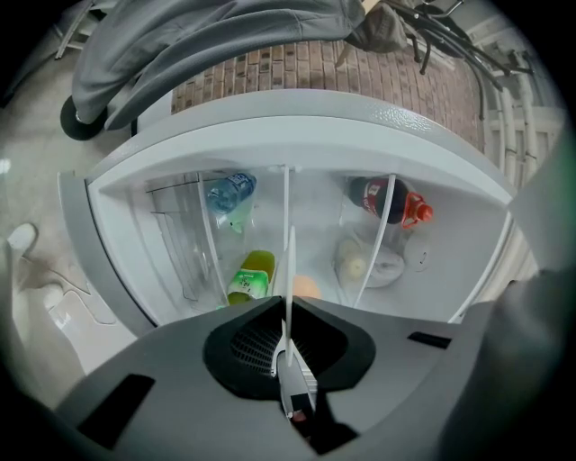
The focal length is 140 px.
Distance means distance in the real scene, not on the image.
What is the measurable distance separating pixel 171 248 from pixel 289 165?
347 millimetres

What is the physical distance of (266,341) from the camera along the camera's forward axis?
8.5 cm

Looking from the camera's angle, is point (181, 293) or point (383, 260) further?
point (383, 260)

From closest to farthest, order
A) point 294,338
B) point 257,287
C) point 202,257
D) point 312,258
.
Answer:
1. point 294,338
2. point 202,257
3. point 257,287
4. point 312,258

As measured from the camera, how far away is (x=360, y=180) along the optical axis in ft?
1.176

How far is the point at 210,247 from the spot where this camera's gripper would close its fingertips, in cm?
23.7

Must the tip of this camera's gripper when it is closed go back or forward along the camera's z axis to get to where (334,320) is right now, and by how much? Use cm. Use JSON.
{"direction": "back", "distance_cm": 4.5}

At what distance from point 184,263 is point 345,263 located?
494 millimetres

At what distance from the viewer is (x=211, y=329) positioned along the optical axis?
2.20 inches

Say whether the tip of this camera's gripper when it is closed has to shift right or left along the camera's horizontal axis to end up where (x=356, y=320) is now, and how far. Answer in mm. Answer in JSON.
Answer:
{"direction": "right", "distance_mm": 30}

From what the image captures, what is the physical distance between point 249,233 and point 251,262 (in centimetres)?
13.9

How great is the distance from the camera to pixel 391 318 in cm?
5.5

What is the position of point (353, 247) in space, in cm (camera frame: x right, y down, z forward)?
(23.4, 5.6, 44.9)

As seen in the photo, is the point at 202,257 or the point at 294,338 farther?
the point at 202,257

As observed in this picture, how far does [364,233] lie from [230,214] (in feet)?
1.659

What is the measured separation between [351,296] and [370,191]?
36.1cm

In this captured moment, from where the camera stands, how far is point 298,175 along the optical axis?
47.9cm

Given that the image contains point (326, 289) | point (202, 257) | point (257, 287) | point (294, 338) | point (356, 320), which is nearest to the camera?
point (356, 320)

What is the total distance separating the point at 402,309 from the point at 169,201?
2.408 ft

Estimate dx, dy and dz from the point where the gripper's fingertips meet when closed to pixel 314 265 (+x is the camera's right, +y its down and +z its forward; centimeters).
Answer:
(12.0, 10.4, 50.0)

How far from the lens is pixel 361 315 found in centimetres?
6.5

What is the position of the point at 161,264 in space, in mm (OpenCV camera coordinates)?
(-327, 86, 275)

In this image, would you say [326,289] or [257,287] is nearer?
[257,287]

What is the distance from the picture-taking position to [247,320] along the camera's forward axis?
0.068 meters

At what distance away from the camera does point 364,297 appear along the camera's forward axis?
0.427 metres

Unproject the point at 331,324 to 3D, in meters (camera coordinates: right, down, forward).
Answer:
(0.024, 0.049, 0.062)

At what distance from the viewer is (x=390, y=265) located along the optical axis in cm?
38.0
